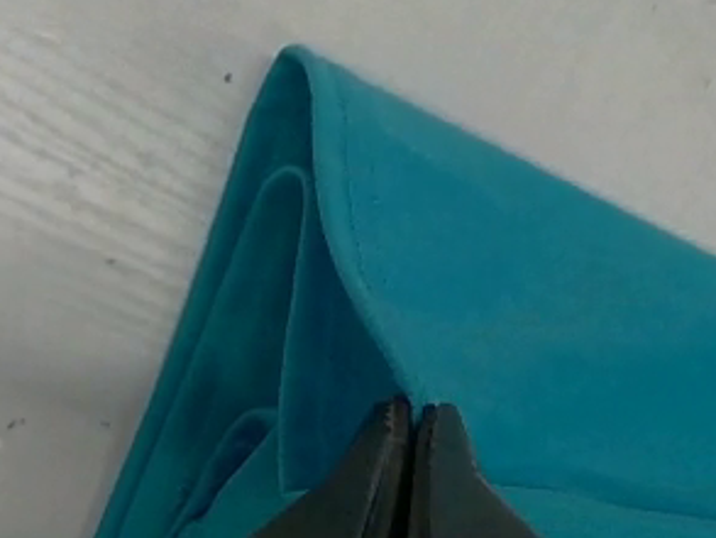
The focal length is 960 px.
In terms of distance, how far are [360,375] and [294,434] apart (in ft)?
0.066

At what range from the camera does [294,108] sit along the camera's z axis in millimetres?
231

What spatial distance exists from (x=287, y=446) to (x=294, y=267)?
0.135ft

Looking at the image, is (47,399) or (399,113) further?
(399,113)

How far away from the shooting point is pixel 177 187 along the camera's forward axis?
22.3cm

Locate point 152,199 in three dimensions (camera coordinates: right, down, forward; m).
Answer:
(-0.045, -0.015, 0.222)

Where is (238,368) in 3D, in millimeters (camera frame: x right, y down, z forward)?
(-27, 23, 224)

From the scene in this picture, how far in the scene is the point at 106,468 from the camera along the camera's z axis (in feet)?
0.716

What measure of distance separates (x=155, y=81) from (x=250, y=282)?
4.9 cm

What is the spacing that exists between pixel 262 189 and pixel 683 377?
13.0 centimetres

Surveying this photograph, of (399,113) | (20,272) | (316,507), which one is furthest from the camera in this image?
(399,113)

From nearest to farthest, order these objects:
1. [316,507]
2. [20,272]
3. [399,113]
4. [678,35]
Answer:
1. [316,507]
2. [20,272]
3. [399,113]
4. [678,35]

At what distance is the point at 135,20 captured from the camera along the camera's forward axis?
22.0 centimetres

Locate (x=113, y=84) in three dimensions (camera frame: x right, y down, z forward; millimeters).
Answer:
(-53, -40, 219)

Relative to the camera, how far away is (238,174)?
0.227 m

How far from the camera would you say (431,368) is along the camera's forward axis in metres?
0.238

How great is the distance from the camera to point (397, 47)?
24.0 cm

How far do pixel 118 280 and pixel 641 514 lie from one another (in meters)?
0.153

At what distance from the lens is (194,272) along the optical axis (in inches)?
8.84

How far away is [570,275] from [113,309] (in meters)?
0.116

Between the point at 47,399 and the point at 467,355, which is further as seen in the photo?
the point at 467,355

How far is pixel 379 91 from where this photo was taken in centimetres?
23.9

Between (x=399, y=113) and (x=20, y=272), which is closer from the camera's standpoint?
(x=20, y=272)
